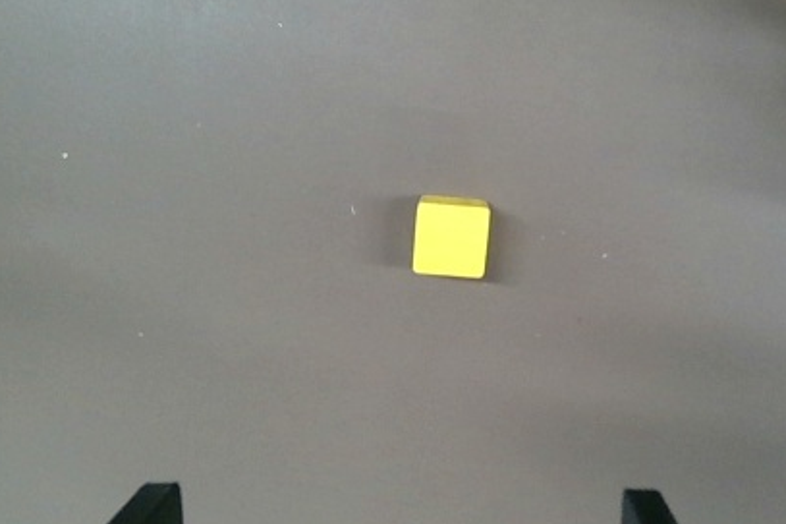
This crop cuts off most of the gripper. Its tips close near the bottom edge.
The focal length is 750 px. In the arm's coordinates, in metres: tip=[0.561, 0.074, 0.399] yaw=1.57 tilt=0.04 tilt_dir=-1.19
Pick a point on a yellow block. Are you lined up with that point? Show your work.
Yellow block: pixel (450, 227)
Spot straight below the gripper: (456, 254)
Error right in the picture ≈ -0.003 m
Error up in the picture ≈ 0.019 m
Picture right, in the arm's axes = (cos(yaw), sin(yaw)) = (cos(1.57), sin(1.57)) = (0.001, 1.000)
Picture up, in the arm's axes = (-sin(yaw), cos(yaw)) = (-1.000, 0.001)
Move = error right · picture right + error up · picture up = -0.003 · (0.001, 1.000) + 0.019 · (-1.000, 0.001) = (-0.019, -0.003) m
Goal = tip + move = (0.561, 0.074) + (-0.019, -0.003) = (0.542, 0.071) m
Length of the move = √((-0.019)² + (-0.003)²) = 0.019 m
Lined up (within 0.02 m)? 0.019 < 0.02, so yes
